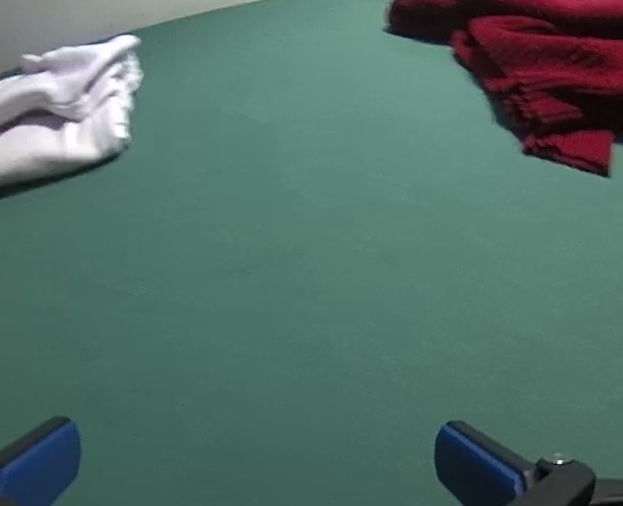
1. Which of the surface at (339, 353) or the surface at (38, 116) is the shorter distance from the camera?
The surface at (339, 353).
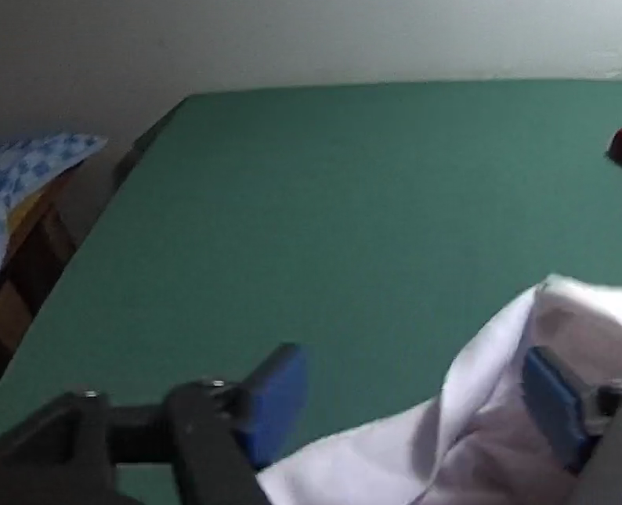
2. Which of the surface at (96, 336) or the surface at (330, 130) is the shorter distance from the camera?
The surface at (96, 336).
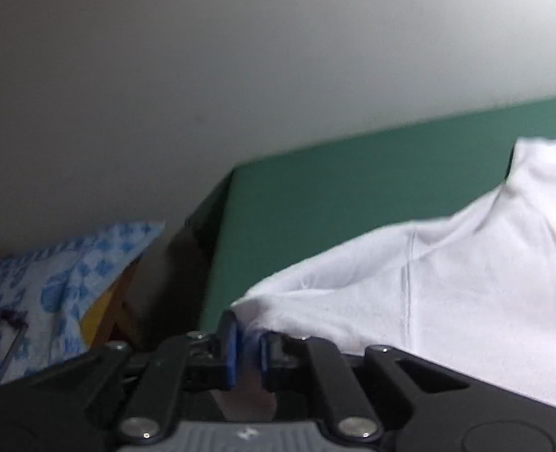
3. Which of the surface at (373, 209) or the surface at (37, 270) is the shorter distance from the camera?
The surface at (373, 209).
